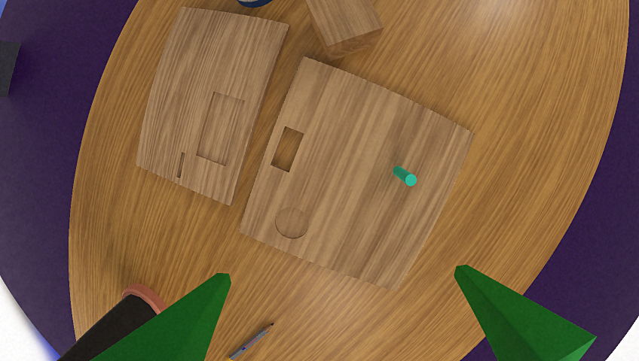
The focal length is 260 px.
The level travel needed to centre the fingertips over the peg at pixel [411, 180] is 0.060 m.
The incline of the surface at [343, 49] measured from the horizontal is 90°.
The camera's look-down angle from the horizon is 78°.
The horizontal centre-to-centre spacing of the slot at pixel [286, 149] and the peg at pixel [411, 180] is 0.109 m.
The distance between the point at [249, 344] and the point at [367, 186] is 0.269 m.
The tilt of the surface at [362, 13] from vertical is 90°.
